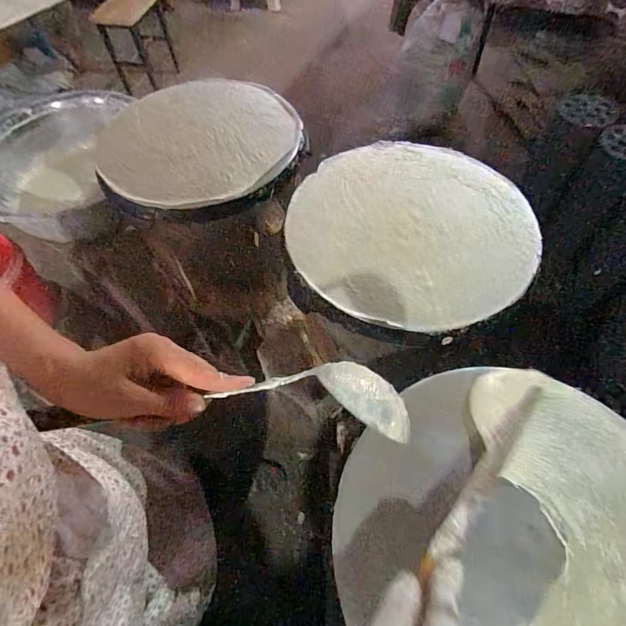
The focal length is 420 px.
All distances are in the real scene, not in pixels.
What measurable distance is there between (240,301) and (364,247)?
18.94 inches

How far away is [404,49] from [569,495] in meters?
2.25

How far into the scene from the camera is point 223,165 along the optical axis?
29.23 inches

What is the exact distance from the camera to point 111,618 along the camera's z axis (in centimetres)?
43.8

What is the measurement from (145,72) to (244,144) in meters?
2.18

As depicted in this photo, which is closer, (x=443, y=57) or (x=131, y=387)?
(x=131, y=387)

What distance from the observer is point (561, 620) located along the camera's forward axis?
0.38m

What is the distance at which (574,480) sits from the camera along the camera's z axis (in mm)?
446

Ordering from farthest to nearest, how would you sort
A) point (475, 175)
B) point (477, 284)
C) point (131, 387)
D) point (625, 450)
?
point (475, 175) → point (477, 284) → point (625, 450) → point (131, 387)

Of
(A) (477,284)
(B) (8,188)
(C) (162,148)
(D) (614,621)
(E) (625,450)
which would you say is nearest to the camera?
(D) (614,621)

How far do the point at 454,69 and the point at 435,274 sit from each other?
1.90m

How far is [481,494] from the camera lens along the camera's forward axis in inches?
16.47

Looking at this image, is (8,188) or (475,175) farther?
(8,188)

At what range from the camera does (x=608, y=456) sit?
45.9 cm

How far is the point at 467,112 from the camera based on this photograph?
222.2 cm

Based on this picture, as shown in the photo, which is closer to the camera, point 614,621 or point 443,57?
point 614,621

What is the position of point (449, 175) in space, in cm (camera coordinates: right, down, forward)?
(22.9, -23.1, 70.0)

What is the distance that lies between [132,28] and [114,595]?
2739mm

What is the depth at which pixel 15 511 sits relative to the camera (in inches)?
9.24

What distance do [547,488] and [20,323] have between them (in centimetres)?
53.4

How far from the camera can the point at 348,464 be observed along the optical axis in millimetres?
466

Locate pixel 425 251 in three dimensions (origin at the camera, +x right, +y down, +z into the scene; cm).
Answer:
(16.6, -9.2, 61.8)

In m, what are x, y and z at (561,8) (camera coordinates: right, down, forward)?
(0.791, -0.970, 1.330)
